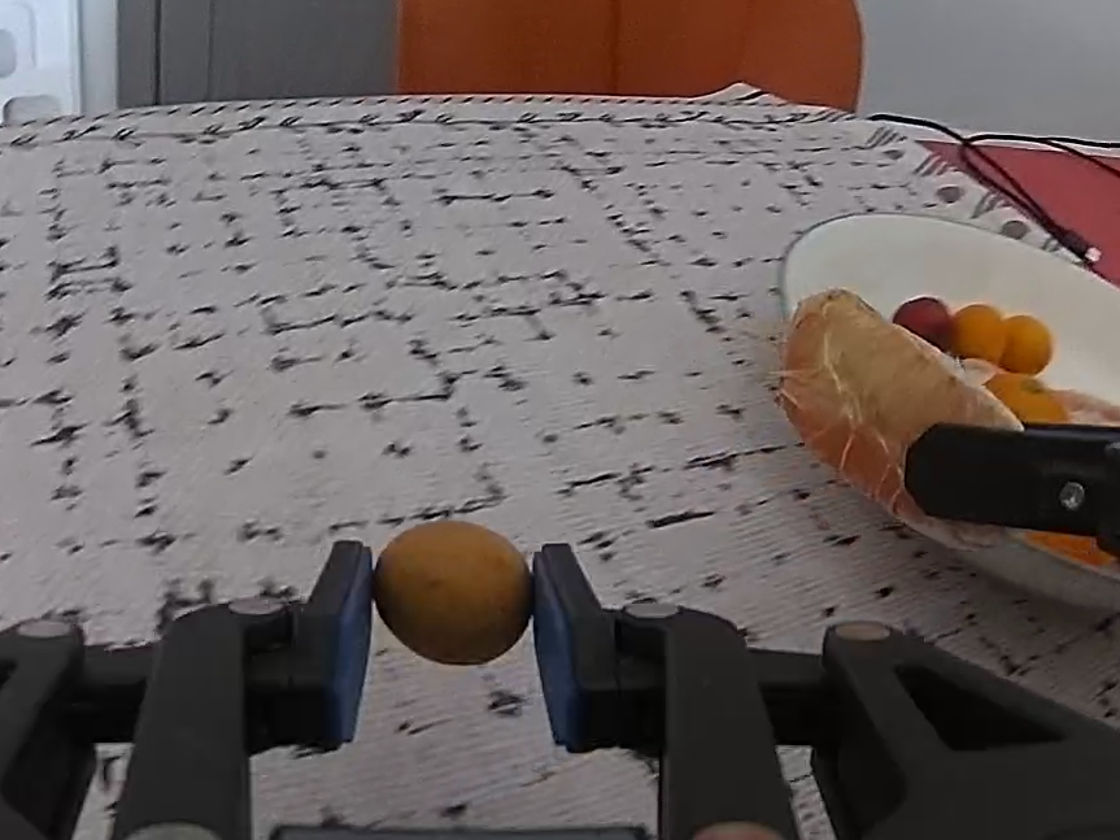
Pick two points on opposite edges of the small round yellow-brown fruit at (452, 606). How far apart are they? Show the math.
Physical size ≈ 2.1 cm
Endpoints: (452, 519), (452, 665)
Apparent size = 665 − 519 = 146 px
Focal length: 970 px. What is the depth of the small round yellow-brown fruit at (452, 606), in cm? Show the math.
Depth = focal length × physical size ÷ apparent size = 970 × 2.1 ÷ 146 = 14.0 cm
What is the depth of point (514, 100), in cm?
50.0
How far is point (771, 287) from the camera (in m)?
0.364
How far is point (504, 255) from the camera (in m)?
0.358
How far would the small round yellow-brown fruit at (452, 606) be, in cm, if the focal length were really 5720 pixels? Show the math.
Depth = focal length × physical size ÷ apparent size = 5720 × 2.1 ÷ 146 = 82.3 cm
